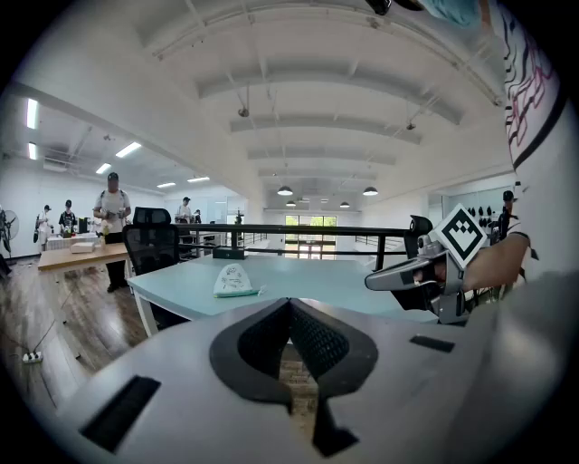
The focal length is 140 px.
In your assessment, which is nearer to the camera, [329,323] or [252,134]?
[329,323]

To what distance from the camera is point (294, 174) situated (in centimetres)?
540.2

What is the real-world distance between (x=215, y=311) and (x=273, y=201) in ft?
20.900

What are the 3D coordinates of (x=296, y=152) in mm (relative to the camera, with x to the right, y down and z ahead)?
(255, -2759, 4409)

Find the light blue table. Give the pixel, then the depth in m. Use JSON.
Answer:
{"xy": [343, 275], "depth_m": 0.709}

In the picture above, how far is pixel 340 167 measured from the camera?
4909mm

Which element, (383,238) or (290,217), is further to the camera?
(290,217)

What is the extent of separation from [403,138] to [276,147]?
4158 millimetres

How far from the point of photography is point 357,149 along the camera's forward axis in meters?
3.985

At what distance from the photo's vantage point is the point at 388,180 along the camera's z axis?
4.658 m

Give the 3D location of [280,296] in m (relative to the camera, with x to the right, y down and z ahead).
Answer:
(-0.033, 0.243, 0.480)

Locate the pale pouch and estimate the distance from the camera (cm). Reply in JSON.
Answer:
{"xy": [233, 281], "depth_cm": 51.9}

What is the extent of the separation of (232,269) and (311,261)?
2.058 ft

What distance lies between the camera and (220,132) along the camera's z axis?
2.916 m

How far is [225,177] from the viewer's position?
3600 millimetres

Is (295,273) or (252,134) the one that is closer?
(295,273)

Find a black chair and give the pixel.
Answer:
(151,246)

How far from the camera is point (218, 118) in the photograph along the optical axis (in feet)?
8.824

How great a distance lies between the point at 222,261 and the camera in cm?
88.6

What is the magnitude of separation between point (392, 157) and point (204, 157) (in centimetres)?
608.0
